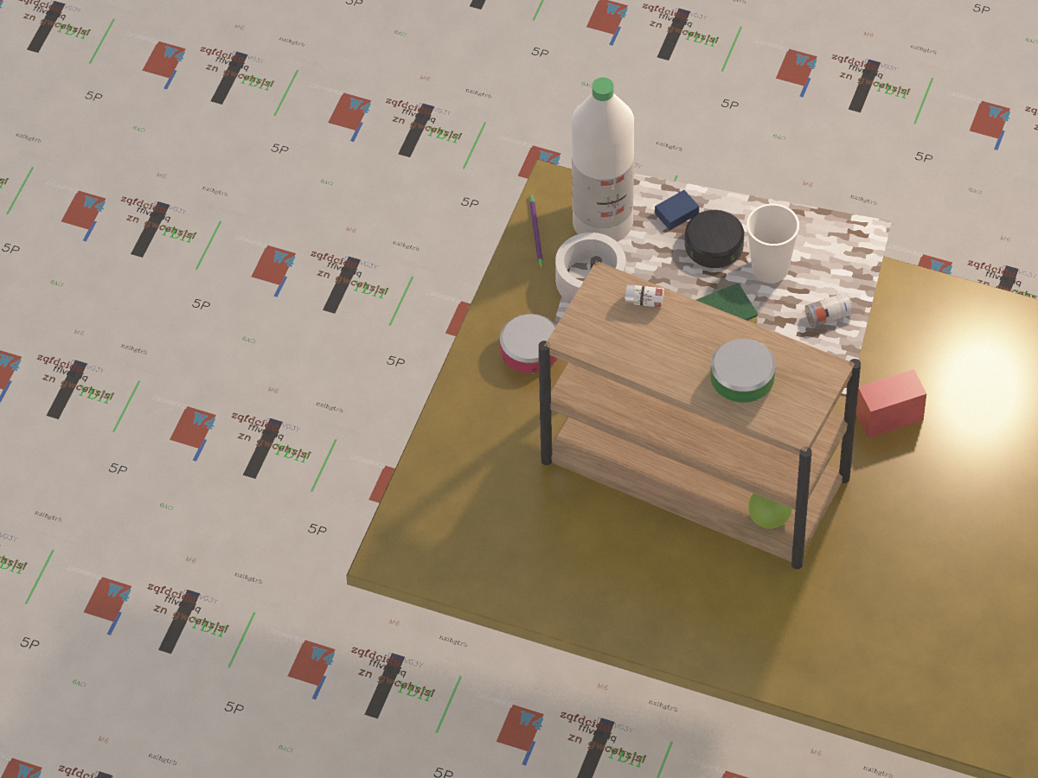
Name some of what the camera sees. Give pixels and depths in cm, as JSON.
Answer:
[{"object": "battery", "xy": [644, 296], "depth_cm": 523.1}, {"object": "bottle", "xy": [603, 163], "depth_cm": 549.6}]

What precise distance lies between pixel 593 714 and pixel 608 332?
1204mm

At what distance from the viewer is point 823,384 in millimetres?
5174

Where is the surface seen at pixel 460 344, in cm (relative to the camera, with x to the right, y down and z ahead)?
(-8.3, -6.3, 556.1)

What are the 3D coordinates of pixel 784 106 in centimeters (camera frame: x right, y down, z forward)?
(47.2, -50.2, 696.7)

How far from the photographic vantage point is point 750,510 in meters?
5.33

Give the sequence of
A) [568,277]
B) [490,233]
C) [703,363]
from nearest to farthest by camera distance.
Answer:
[703,363], [568,277], [490,233]

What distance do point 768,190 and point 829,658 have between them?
175.2cm

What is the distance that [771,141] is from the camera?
6923 mm

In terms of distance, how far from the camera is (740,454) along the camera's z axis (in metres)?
5.27

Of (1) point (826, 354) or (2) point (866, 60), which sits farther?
(2) point (866, 60)

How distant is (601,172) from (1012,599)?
2.736 ft

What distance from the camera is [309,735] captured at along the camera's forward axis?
6260 mm

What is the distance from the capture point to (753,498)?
17.491 ft

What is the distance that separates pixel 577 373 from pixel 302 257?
1531mm

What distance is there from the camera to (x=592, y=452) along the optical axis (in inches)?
213.92

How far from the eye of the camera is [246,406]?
21.724 feet

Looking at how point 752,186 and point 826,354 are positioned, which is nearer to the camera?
point 826,354
